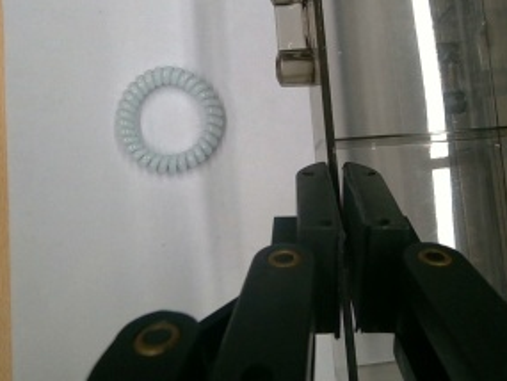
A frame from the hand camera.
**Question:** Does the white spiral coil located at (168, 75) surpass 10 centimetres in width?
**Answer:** no

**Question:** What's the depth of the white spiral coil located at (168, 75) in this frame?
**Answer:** 19.5 centimetres

